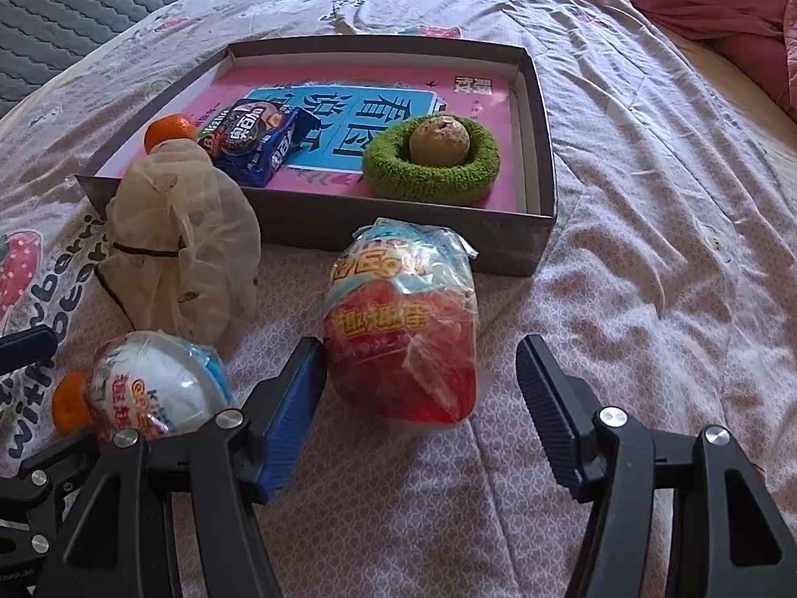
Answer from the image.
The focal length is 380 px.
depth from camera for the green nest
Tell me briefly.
Depth: 179 mm.
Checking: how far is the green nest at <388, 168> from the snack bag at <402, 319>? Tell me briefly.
Roughly 97 mm in a straight line.
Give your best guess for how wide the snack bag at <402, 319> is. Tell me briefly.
Close to 46 mm.
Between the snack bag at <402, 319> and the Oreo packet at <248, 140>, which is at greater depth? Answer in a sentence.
It's the Oreo packet.
